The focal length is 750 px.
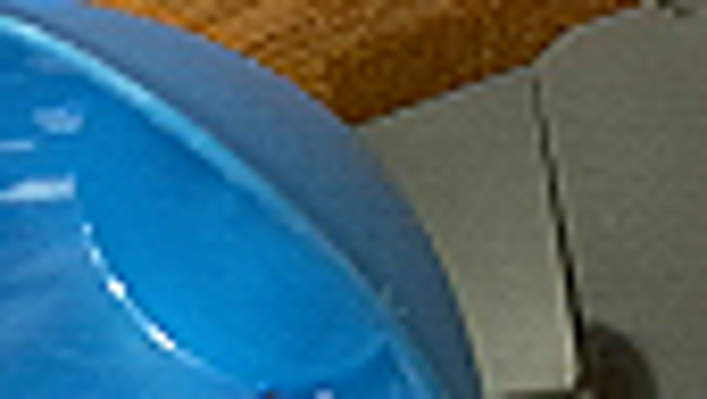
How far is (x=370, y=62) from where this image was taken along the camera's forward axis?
0.762 metres

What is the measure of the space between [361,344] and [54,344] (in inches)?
3.03

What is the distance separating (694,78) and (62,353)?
0.376 m

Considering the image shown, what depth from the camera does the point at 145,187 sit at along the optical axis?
0.566ft

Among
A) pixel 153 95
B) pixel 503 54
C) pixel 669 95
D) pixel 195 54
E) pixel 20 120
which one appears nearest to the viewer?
pixel 153 95

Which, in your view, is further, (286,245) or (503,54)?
(503,54)

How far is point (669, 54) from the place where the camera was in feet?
1.448

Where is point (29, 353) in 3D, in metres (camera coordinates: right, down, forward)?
(-0.079, 0.038, 0.181)

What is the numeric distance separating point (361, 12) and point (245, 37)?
0.155 metres

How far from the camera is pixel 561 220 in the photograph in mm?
453

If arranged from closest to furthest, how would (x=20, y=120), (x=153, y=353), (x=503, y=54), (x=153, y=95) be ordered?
(x=153, y=95) → (x=20, y=120) → (x=153, y=353) → (x=503, y=54)

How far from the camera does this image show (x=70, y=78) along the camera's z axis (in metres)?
0.146

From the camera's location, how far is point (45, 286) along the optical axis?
0.183 m

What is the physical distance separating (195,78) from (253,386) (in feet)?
0.367

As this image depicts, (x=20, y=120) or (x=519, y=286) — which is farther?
(x=519, y=286)

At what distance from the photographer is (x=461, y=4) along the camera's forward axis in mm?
692

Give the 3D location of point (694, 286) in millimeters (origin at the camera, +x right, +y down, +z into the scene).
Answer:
(184, 47, 403)

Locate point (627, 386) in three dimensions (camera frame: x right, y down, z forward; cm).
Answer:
(15.0, 10.2, 40.4)

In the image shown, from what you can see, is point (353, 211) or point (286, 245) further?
point (286, 245)

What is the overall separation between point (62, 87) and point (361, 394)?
94 millimetres

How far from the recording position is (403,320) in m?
0.096

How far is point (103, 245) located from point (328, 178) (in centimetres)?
9.9

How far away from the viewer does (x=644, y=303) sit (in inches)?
16.26
